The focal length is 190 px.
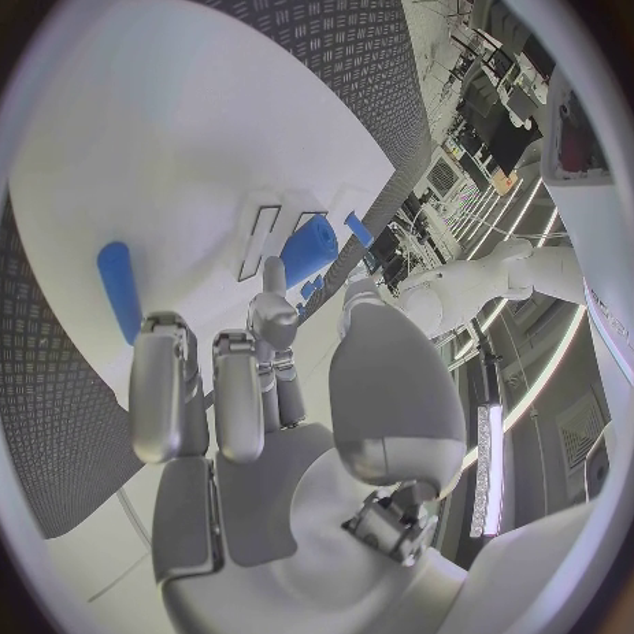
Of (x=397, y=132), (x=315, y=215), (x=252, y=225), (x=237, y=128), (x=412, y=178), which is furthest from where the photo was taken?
(x=412, y=178)

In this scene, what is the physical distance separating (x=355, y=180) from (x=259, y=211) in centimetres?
14.0

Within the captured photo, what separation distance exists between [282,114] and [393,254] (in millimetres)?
1899

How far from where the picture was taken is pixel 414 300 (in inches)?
13.47

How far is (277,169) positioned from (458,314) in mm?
392

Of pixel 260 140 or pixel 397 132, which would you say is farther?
pixel 397 132

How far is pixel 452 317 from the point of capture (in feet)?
1.058

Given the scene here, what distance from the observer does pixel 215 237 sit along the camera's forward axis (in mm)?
99

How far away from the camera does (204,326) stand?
0.156 metres

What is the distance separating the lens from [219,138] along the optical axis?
0.196ft

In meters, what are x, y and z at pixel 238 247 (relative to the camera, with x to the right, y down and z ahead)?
(-0.053, -0.038, 0.115)

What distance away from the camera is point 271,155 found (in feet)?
0.289

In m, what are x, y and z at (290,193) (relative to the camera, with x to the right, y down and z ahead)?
(-0.019, -0.074, 0.125)

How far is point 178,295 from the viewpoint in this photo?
3.99 inches

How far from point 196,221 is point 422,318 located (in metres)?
0.375

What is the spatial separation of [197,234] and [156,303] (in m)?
0.044

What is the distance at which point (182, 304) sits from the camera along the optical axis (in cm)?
11.0

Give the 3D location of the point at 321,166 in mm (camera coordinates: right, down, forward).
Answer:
(4, -96, 128)

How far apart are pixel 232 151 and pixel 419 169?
0.526 m

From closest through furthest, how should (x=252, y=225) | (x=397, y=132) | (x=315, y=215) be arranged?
(x=252, y=225) → (x=315, y=215) → (x=397, y=132)

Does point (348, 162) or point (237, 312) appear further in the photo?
point (237, 312)

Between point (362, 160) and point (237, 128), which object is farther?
point (362, 160)

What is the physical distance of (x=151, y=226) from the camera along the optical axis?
0.059 metres
